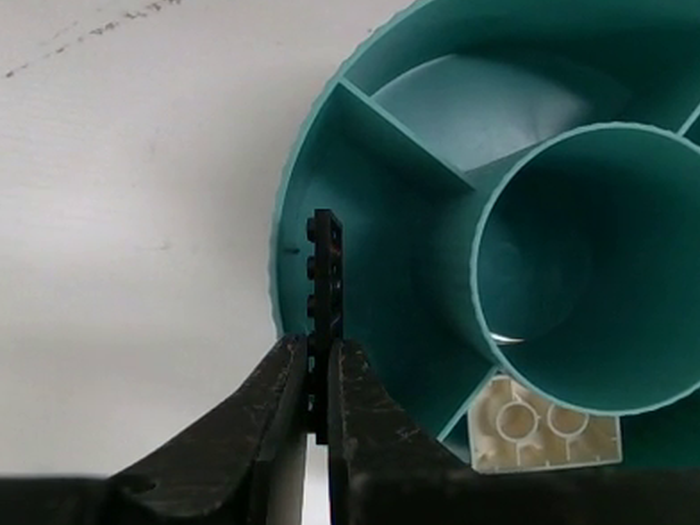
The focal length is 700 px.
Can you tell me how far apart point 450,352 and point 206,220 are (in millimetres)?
108

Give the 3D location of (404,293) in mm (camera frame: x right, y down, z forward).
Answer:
(18, 10, 231)

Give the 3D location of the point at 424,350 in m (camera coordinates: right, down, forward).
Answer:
(0.024, 0.028, 0.223)

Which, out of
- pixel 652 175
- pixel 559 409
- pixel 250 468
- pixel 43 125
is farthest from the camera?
pixel 43 125

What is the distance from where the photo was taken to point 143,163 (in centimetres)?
25.8

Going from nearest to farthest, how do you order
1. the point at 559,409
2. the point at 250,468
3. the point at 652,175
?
the point at 250,468 → the point at 652,175 → the point at 559,409

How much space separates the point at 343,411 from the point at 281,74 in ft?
0.611

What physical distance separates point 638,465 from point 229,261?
0.505 feet

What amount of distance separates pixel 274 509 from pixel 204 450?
0.015 meters

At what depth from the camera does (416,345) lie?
22.6 centimetres

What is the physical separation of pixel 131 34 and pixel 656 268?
197 millimetres

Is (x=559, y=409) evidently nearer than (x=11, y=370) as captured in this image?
Yes

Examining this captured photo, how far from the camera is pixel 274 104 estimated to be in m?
0.260

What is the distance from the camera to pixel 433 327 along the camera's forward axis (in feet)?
0.731

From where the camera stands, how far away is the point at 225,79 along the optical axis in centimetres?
25.9

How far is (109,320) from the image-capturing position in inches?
10.17

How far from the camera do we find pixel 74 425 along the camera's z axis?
25.8cm

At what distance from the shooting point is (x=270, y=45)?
0.850ft

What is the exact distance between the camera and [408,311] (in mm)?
230

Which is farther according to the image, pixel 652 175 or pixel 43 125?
pixel 43 125

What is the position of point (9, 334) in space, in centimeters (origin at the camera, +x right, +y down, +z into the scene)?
(-12.7, 2.7, 25.7)

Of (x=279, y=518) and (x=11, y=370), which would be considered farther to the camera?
(x=11, y=370)

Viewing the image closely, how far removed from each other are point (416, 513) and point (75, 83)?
25.9cm
